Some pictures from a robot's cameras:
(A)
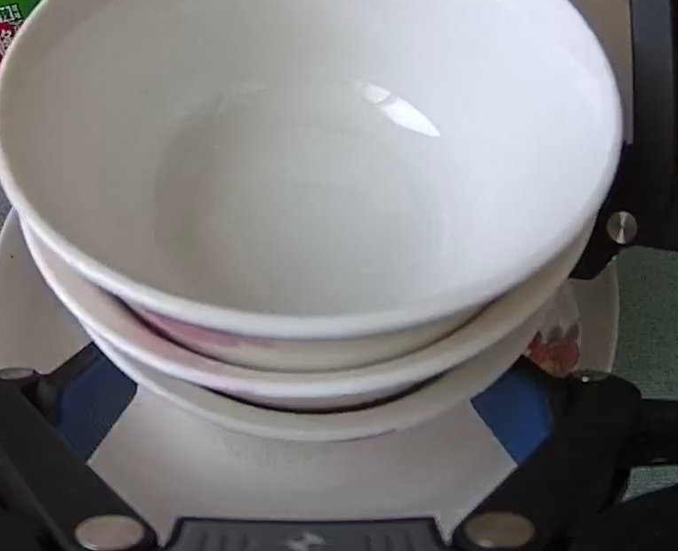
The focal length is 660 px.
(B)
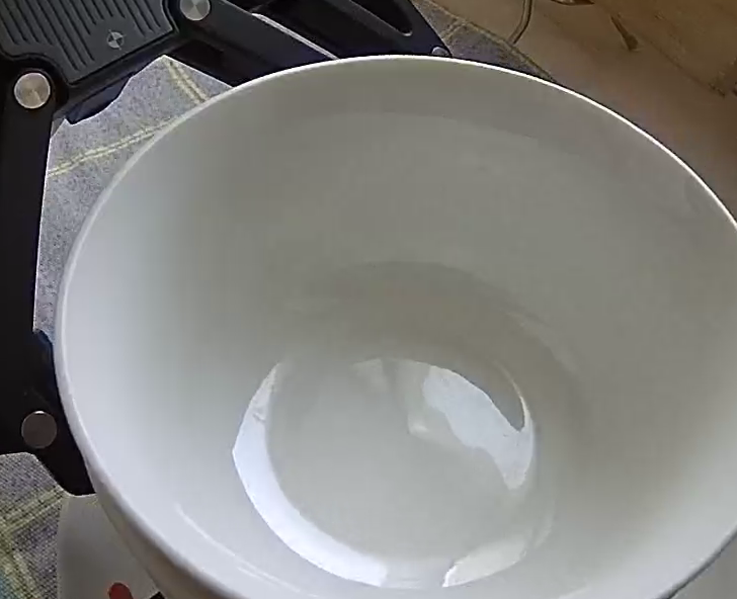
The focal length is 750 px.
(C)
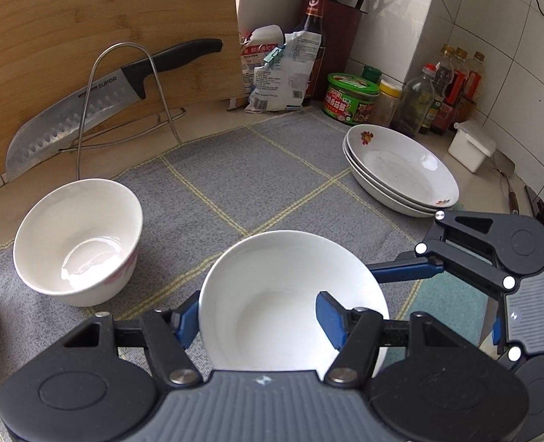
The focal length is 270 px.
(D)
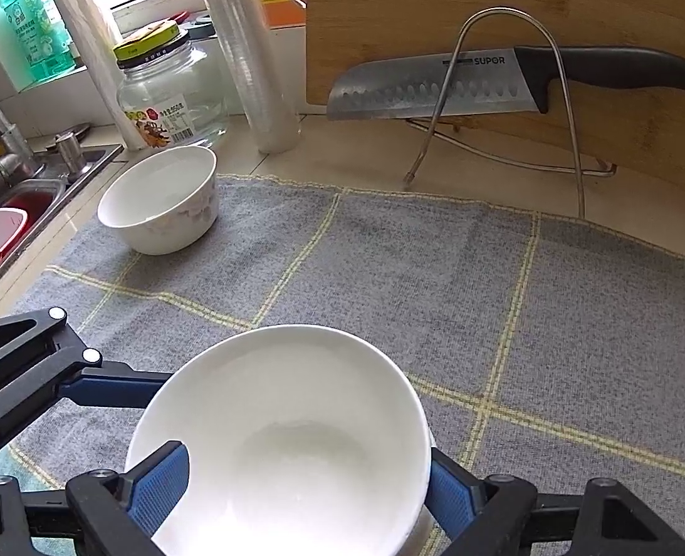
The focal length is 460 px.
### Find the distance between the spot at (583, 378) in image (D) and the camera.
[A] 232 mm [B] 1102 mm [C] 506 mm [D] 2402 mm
A

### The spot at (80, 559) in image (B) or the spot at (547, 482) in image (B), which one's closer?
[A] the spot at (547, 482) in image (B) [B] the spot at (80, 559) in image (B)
A

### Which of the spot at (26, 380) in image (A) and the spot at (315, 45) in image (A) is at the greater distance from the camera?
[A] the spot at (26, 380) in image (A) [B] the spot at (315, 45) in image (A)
B

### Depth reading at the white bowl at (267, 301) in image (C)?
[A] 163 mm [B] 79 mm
A

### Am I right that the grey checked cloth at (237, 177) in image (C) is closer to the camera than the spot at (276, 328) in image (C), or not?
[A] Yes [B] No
B

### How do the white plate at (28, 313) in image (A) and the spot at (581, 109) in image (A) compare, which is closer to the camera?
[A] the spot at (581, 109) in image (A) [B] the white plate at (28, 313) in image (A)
A

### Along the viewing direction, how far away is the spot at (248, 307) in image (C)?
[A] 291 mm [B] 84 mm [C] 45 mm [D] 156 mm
D

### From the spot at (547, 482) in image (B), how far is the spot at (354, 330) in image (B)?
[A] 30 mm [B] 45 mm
B

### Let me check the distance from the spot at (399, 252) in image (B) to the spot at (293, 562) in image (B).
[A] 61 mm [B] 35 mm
A

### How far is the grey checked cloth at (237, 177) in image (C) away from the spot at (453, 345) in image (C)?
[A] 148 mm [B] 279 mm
B

